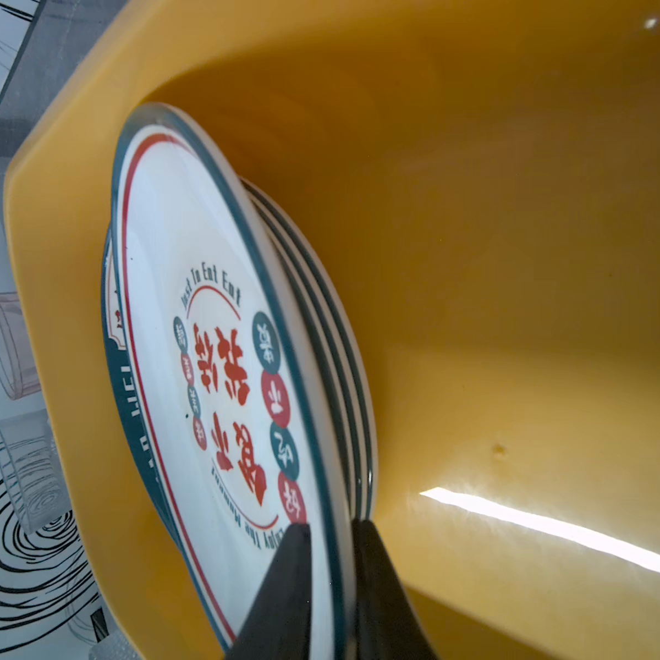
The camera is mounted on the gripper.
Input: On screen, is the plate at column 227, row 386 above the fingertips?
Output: Yes.
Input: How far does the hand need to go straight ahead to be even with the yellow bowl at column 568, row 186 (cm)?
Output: About 3.8 cm.
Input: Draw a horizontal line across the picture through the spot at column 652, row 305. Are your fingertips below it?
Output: Yes.
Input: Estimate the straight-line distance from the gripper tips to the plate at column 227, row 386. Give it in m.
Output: The gap is 0.071 m.
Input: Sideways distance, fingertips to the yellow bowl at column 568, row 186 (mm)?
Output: Just about 63 mm to the right.
